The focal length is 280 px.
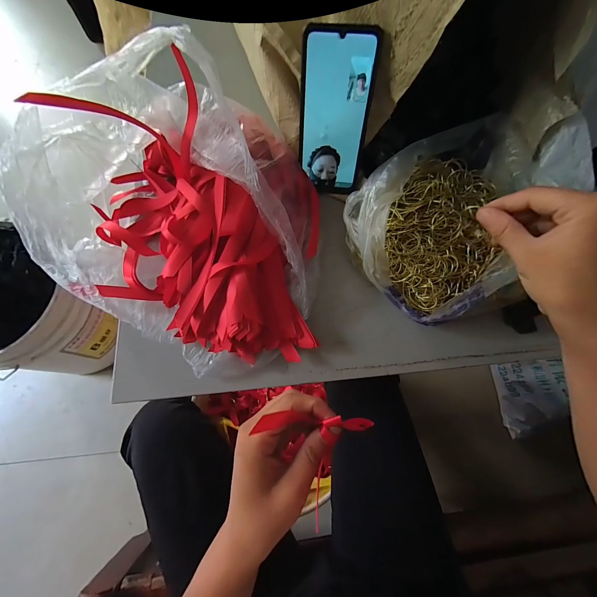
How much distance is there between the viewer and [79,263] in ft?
1.03

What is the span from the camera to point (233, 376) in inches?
12.19

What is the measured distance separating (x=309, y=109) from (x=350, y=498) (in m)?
0.56

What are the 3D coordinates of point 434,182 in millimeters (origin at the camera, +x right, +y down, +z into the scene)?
(150, -128, 309)

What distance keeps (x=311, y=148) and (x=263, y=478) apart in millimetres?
359

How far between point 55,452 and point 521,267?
1.15 m

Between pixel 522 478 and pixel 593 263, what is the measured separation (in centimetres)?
90.1

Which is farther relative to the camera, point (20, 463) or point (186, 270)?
point (20, 463)

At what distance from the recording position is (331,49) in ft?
0.94

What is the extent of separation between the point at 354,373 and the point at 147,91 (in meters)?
0.38

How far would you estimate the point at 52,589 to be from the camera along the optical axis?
763 mm

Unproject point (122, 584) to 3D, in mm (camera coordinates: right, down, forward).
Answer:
(-287, 467, 456)

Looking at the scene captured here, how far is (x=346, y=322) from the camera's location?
1.125ft

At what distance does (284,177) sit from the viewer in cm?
34.1

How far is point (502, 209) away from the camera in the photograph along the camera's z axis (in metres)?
0.23

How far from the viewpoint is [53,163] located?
10.78 inches

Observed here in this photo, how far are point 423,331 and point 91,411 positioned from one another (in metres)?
0.98

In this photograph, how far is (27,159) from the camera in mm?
260

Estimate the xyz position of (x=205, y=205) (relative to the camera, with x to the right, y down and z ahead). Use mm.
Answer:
(-103, -103, 311)

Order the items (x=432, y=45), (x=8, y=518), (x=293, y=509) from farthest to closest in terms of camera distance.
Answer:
(x=8, y=518) → (x=432, y=45) → (x=293, y=509)

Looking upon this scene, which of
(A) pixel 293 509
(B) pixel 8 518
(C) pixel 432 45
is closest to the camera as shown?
(A) pixel 293 509

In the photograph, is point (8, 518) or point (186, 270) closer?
point (186, 270)

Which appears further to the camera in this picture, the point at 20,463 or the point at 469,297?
the point at 20,463
